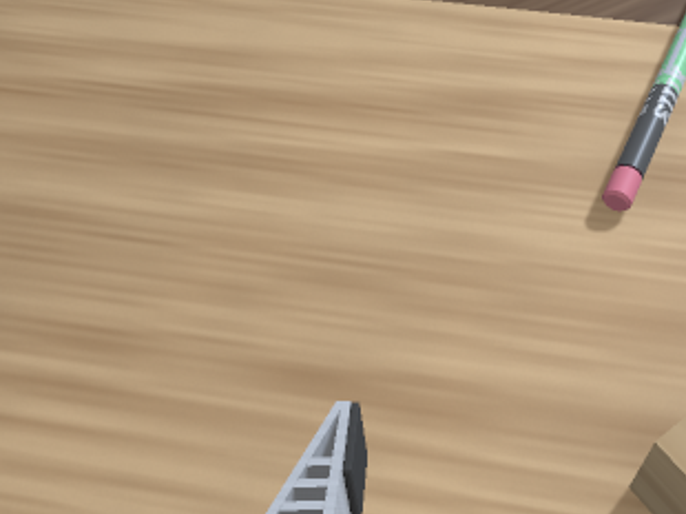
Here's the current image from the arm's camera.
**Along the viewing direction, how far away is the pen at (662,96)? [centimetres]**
23.2 centimetres

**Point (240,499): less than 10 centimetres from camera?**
No

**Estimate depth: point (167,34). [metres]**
0.285 metres

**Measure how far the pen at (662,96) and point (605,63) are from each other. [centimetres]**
2.9 centimetres

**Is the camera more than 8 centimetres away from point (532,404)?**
Yes

